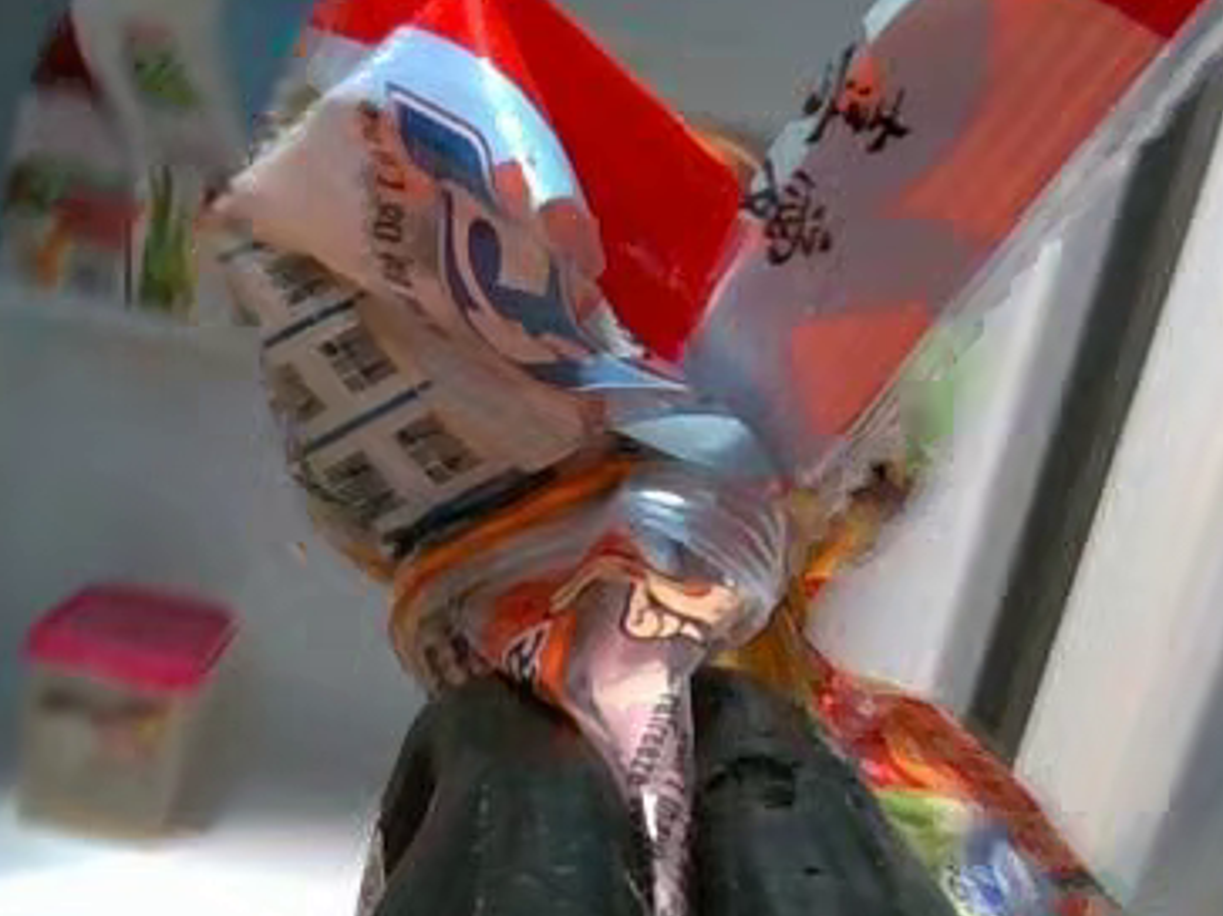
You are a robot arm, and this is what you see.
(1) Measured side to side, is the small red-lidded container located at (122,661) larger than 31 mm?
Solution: Yes.
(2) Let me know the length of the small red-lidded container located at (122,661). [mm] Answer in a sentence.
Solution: The length of the small red-lidded container located at (122,661) is about 92 mm.
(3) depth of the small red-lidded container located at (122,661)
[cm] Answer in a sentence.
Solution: From the lens, the small red-lidded container located at (122,661) is about 45.3 cm away.
